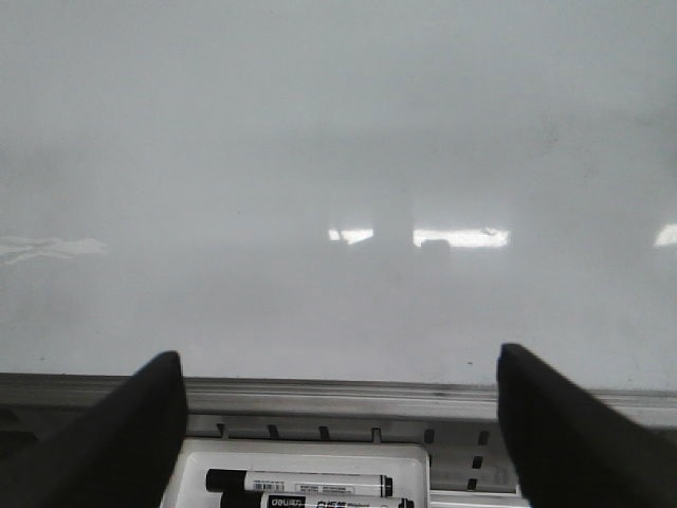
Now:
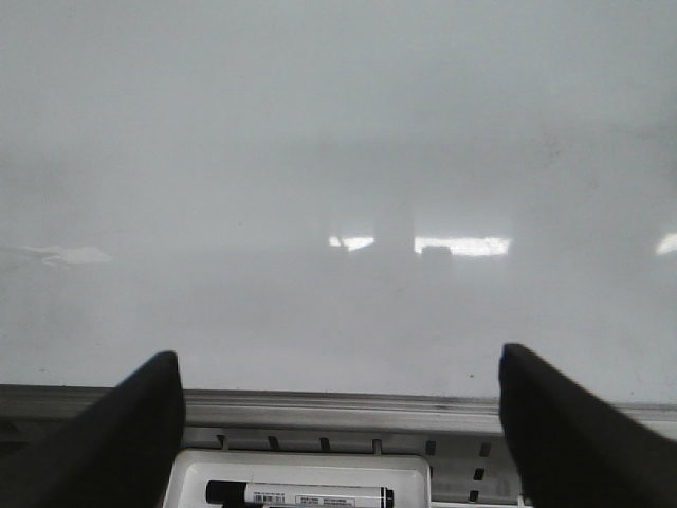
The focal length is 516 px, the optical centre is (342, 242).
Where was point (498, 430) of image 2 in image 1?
[496, 418]
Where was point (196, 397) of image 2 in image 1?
[196, 385]
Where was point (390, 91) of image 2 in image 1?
[389, 77]
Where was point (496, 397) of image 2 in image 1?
[494, 387]
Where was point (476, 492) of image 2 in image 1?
[475, 480]
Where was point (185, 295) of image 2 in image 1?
[184, 283]
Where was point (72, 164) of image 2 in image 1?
[69, 152]
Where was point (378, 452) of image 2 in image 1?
[377, 440]
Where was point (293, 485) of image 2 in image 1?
[293, 473]
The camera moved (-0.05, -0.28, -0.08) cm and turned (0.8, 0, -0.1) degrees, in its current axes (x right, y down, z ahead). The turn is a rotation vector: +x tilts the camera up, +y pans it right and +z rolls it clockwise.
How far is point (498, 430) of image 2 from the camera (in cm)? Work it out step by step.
Same point in image 1: (496, 418)
Lens distortion: small
With the camera's turn undone = (496, 418) rotated by (-0.8, 0, 0.1) degrees = (496, 426)
Parallax in y = 426 - 430 = -4 px, too small to triangulate
Estimated depth: about 26.8 cm
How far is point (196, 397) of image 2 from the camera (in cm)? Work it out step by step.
Same point in image 1: (196, 385)
Lens distortion: small
With the camera's turn undone = (196, 385) rotated by (-0.8, 0, 0.1) degrees = (195, 393)
Parallax in y = 393 - 397 = -4 px, too small to triangulate
Estimated depth: about 28.6 cm
